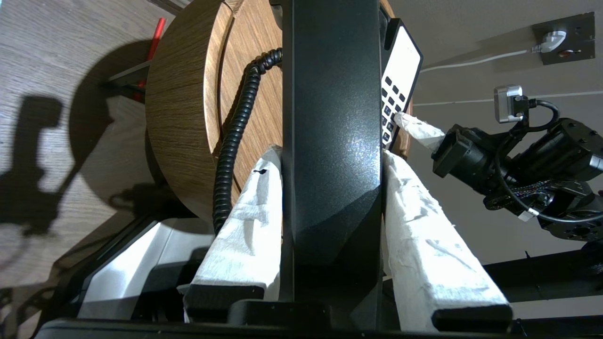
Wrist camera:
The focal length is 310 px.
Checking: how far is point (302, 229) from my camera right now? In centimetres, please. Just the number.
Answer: 9.4
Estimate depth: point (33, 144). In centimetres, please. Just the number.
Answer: 63.6
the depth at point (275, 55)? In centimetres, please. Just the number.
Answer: 31.0
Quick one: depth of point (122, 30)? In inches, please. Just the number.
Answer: 28.2
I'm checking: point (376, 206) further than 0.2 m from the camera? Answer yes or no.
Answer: no
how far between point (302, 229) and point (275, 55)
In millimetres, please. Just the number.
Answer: 256
